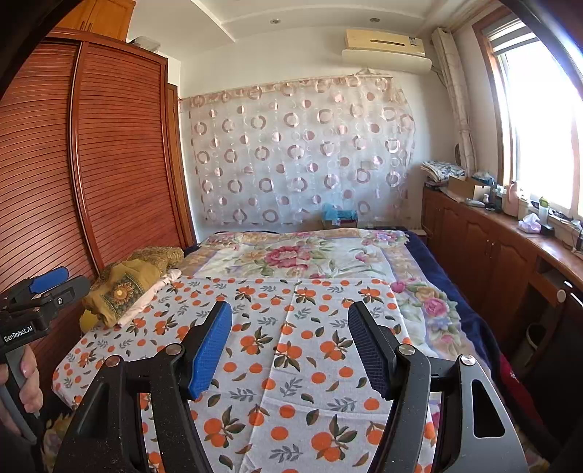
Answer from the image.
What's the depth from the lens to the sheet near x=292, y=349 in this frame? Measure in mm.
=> 345
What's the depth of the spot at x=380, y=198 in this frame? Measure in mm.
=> 2006
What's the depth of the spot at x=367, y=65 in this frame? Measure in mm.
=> 1475
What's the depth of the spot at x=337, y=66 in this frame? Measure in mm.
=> 1564
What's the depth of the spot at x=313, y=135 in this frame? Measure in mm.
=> 1884
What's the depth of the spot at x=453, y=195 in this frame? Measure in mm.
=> 1406
